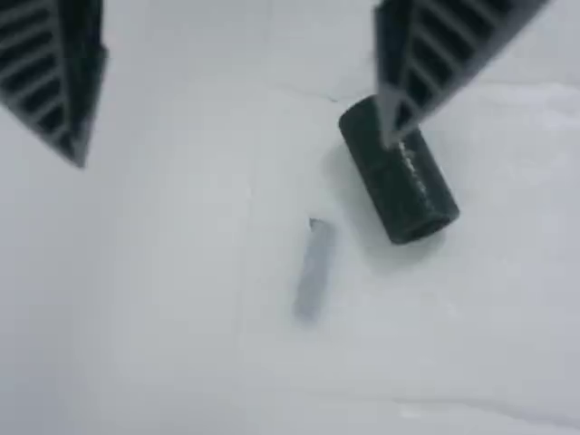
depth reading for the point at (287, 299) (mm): 219
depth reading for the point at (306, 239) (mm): 215
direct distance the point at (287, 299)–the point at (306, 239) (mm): 34
